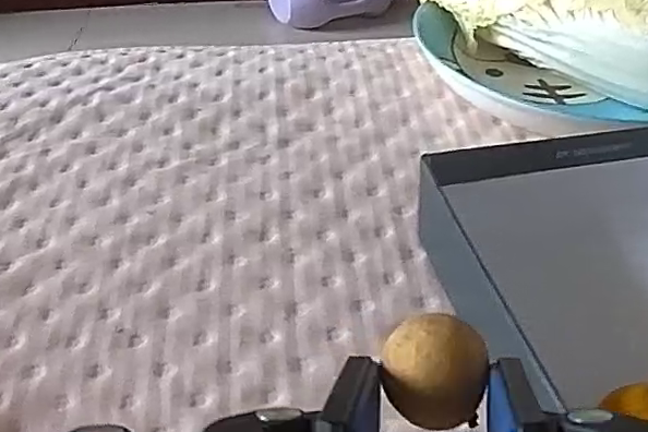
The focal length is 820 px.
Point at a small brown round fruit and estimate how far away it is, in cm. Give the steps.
Pixel: (433, 358)
Endpoints: (434, 313), (434, 429)
Size in the image = 429 - 313 = 116 px
True size ~ 2.2 cm
Depth = focal length * true size / size in the image = 820 * 2.2 / 116 = 15.6 cm
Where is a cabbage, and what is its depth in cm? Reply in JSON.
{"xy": [633, 27], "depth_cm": 42.2}
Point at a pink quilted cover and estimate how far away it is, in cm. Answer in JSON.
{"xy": [154, 244], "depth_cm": 33.7}
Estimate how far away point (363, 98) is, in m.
0.450
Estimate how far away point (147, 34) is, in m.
1.580
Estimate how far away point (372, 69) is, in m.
0.478
